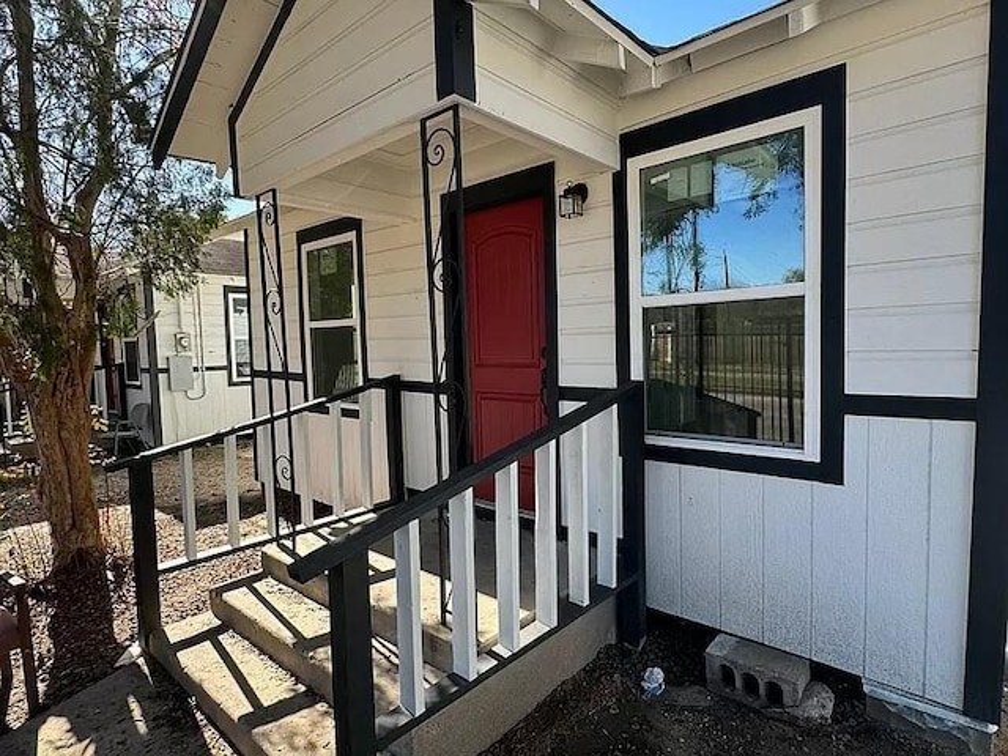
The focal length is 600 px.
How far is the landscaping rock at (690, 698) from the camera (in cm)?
268.8
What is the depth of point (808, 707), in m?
2.51
